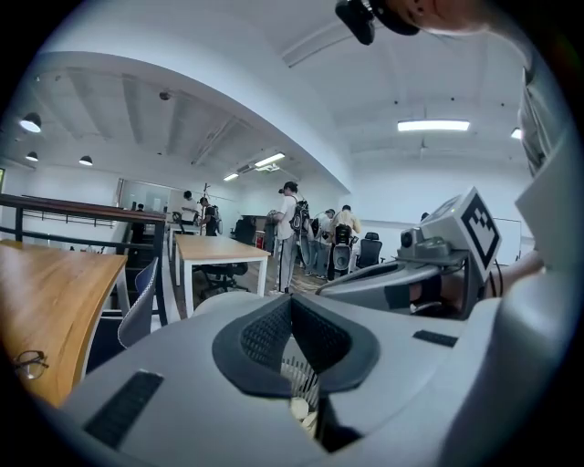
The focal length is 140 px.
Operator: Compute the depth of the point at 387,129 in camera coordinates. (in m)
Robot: 1.95
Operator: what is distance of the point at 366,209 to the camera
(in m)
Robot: 3.00
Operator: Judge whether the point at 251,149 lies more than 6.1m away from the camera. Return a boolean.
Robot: false
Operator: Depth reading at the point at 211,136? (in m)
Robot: 2.94
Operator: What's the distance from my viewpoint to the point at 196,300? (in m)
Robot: 1.32
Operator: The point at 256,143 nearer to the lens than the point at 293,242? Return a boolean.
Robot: false
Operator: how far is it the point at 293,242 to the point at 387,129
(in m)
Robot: 2.78
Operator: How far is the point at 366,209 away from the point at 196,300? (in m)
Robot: 3.60
